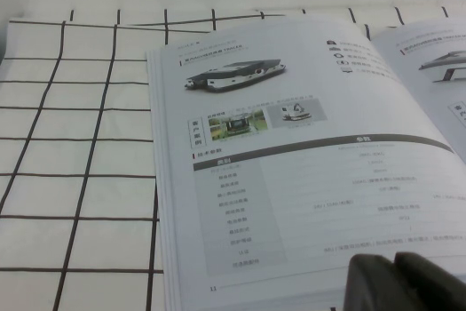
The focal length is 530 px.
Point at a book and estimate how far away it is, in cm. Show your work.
Pixel: (289, 168)
Edge pixels: (156, 173), (453, 151)
Size in pixels = √((453 - 156)² + (173 - 151)²) = 298 px
True size ≈ 20.9 cm
Depth = focal length · true size / size in pixels = 530 · 20.9 / 298 = 37.2 cm
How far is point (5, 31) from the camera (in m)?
0.57
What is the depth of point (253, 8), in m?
0.58
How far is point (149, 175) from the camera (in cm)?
38.4
